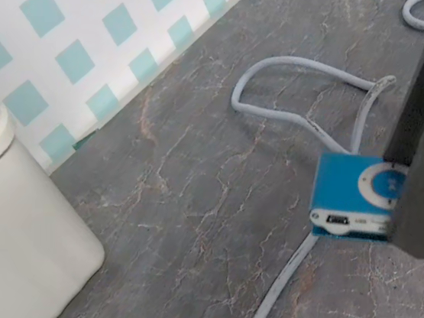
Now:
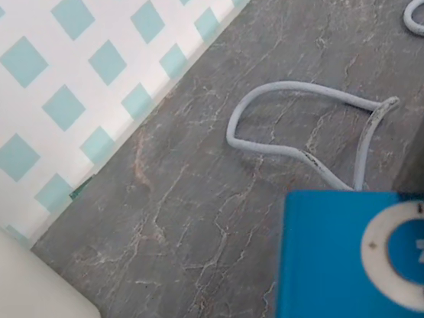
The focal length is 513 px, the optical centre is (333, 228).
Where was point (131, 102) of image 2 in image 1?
[137, 65]
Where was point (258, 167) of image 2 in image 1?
[260, 132]
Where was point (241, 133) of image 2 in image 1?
[246, 99]
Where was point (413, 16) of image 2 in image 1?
[411, 11]
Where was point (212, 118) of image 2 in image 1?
[217, 85]
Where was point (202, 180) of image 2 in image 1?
[206, 139]
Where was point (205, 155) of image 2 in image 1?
[209, 118]
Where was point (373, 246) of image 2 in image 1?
moved
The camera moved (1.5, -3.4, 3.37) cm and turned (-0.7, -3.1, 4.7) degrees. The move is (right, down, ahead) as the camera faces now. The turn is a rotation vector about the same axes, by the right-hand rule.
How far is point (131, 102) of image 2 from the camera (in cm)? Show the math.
Same point in image 1: (137, 65)
Lens distortion: small, but non-square pixels can throw off triangulation
Depth ~ 53.4 cm
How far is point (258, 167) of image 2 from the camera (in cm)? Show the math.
Same point in image 1: (260, 132)
Lens distortion: small, but non-square pixels can throw off triangulation
Depth ~ 42.1 cm
